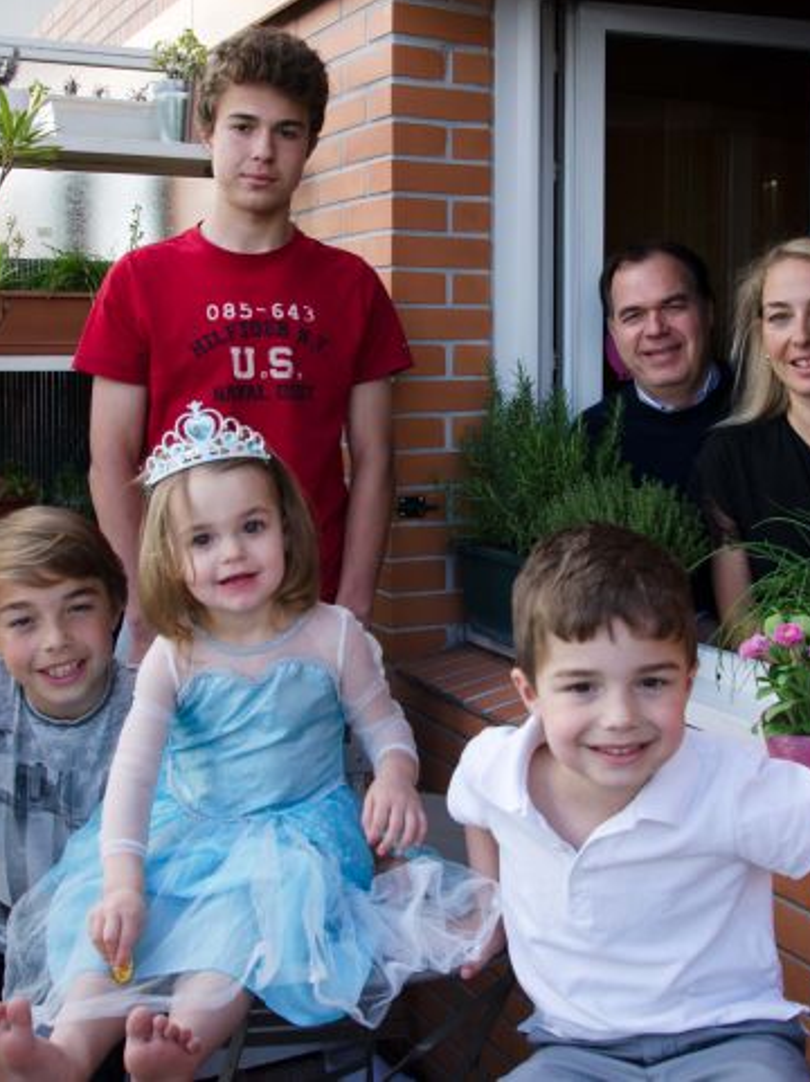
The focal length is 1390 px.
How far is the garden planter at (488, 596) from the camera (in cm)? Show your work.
Opposite edges: (491, 545), (481, 638)
Real span ≈ 22.4 cm
Apparent span = sqrt((491 - 481)^2 + (638 - 545)^2) = 94 px
Depth = focal length * real span / apparent span = 1390 * 22.4 / 94 = 331.2 cm
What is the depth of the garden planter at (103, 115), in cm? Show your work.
Opposite edges: (47, 116), (156, 121)
Real span ≈ 30.9 cm
Apparent span = sqrt((156 - 47)^2 + (121 - 116)^2) = 109 px
Depth = focal length * real span / apparent span = 1390 * 30.9 / 109 = 394.0 cm
